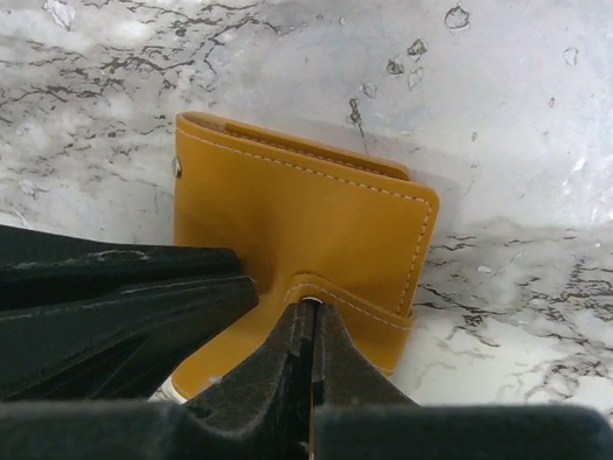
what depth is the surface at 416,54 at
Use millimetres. 130 millimetres
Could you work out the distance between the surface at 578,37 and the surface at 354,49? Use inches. 2.1 inches
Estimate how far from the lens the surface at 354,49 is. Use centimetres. 13.6 centimetres
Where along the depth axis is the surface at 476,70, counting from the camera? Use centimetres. 12.7 centimetres
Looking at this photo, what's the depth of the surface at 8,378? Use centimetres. 9.2 centimetres
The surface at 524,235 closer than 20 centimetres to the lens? yes
